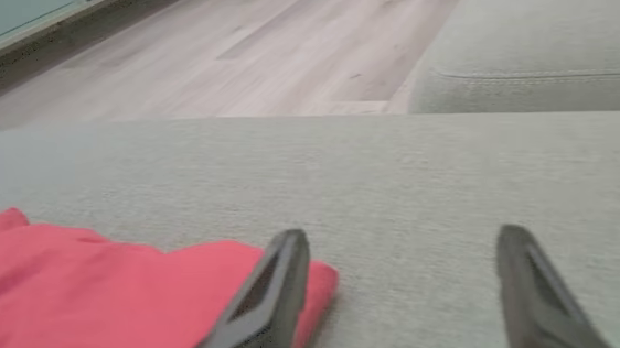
Depth-wise, of the point at 314,82 and the point at 100,39, the nearer is the point at 314,82.
The point at 252,79 lies at roughly 1.6 metres from the camera.
Checking the point at 417,13 against the point at 396,89, the one with less depth is the point at 396,89.
Taking depth into account, the point at 252,79 and the point at 417,13 are 0.6 metres apart.
